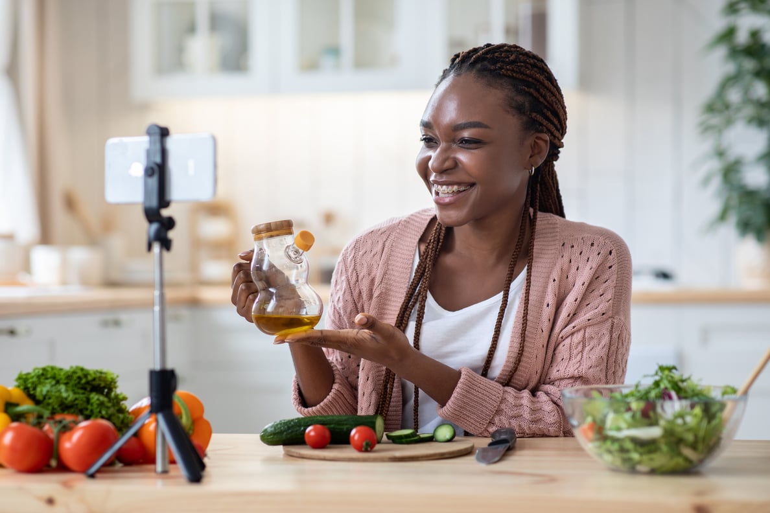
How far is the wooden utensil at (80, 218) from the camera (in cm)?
417.2
